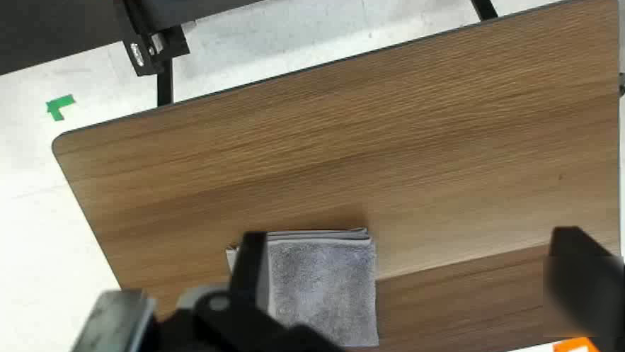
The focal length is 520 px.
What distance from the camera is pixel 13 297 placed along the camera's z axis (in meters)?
1.55

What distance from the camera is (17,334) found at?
160.0cm

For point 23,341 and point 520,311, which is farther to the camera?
point 23,341

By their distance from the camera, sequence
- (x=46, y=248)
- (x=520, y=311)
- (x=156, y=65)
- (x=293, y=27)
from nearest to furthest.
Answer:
(x=156, y=65), (x=520, y=311), (x=293, y=27), (x=46, y=248)

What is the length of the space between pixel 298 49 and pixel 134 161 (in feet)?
2.54

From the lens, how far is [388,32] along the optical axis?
1.28 m

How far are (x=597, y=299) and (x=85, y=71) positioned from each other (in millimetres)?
1362

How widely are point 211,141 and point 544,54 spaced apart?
378 millimetres

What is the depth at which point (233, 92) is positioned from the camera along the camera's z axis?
581 mm

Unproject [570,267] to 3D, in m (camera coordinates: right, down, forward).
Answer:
(0.072, 0.026, 0.143)

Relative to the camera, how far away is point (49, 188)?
141.6cm

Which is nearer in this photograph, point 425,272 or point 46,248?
point 425,272

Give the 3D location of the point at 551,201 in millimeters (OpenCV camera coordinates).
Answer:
(291, 31, 624)

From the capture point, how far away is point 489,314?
68.6 cm

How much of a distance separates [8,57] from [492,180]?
576 millimetres

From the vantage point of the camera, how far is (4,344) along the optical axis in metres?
1.61

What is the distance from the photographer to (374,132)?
59.3cm

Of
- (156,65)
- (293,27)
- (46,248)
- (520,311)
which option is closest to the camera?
(156,65)

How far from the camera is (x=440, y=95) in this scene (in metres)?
0.58

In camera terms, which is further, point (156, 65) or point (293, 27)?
point (293, 27)

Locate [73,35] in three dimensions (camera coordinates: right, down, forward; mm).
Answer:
(-269, -157, 597)

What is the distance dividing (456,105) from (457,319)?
0.29 m

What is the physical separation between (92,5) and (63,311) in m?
1.26
